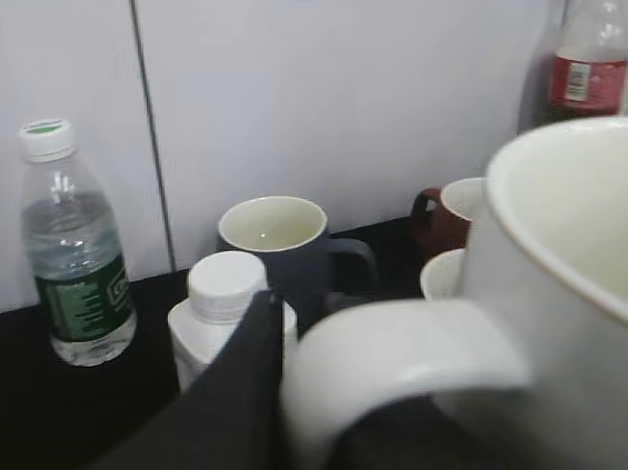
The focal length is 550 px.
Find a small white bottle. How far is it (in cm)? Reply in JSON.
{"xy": [225, 280], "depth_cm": 26.0}
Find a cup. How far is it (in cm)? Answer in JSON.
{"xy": [281, 230], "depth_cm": 40.2}
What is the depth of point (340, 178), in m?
0.507
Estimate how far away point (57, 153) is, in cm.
32.5
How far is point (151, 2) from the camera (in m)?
0.383
